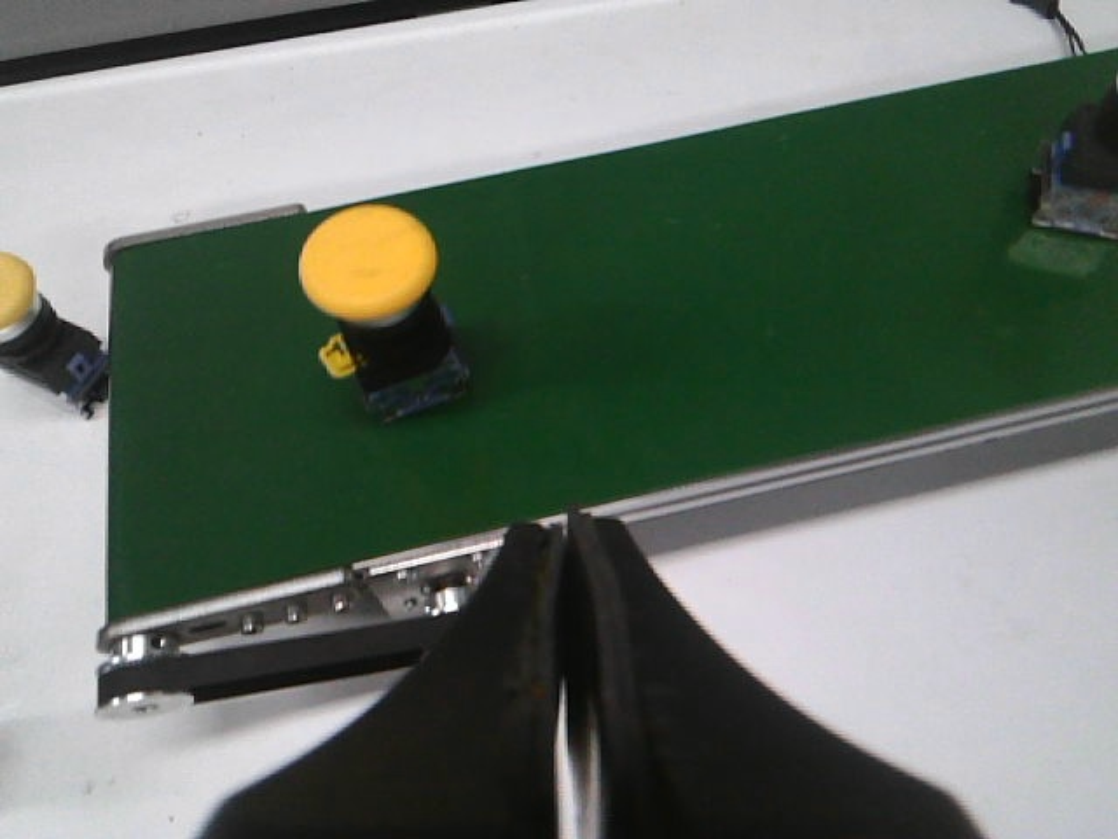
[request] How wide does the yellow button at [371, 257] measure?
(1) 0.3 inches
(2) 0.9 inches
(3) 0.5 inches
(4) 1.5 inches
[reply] 4
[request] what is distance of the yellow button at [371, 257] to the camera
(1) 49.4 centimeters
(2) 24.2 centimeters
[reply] 2
